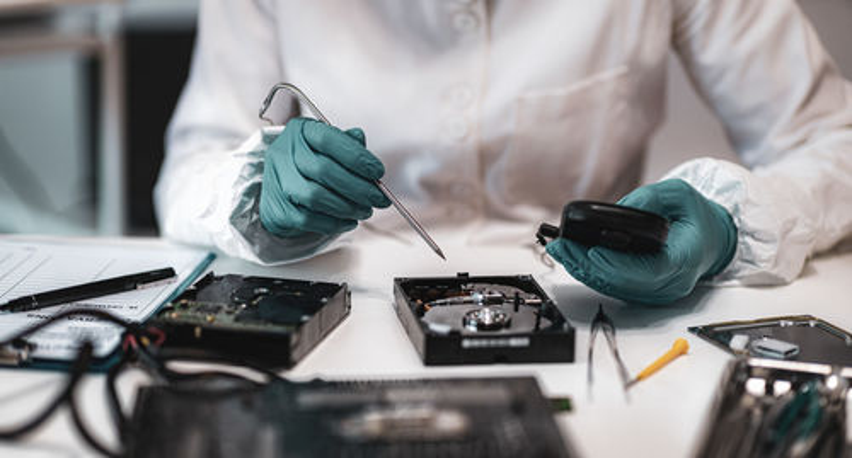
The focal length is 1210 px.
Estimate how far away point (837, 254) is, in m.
1.086
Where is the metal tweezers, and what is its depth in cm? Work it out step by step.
Location: (610, 341)
Edge pixels: (598, 305), (626, 394)
Apparent span = √((626 − 598)² + (394 − 305)²) = 93 px
True span ≈ 6.6 cm
Distance = focal length × true span ÷ apparent span = 1210 × 6.6 ÷ 93 = 85.9 cm
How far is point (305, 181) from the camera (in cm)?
93.6
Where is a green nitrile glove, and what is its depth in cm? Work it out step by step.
Location: (667, 266)
Edge pixels: (573, 276), (731, 222)
Apparent span = √((731 − 573)² + (276 − 222)²) = 167 px
True span ≈ 12.5 cm
Distance = focal length × true span ÷ apparent span = 1210 × 12.5 ÷ 167 = 90.6 cm
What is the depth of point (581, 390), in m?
0.762
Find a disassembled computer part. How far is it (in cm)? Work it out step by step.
Location: (254, 317)
Edge pixels: (149, 324), (348, 312)
Apparent span = √((348 − 149)² + (324 − 312)²) = 199 px
True span ≈ 13.1 cm
Distance = focal length × true span ÷ apparent span = 1210 × 13.1 ÷ 199 = 79.7 cm
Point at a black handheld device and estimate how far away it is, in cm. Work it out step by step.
Location: (609, 227)
Edge pixels: (542, 223), (667, 232)
Apparent span = √((667 − 542)² + (232 − 223)²) = 125 px
True span ≈ 8.6 cm
Distance = focal length × true span ÷ apparent span = 1210 × 8.6 ÷ 125 = 83.2 cm
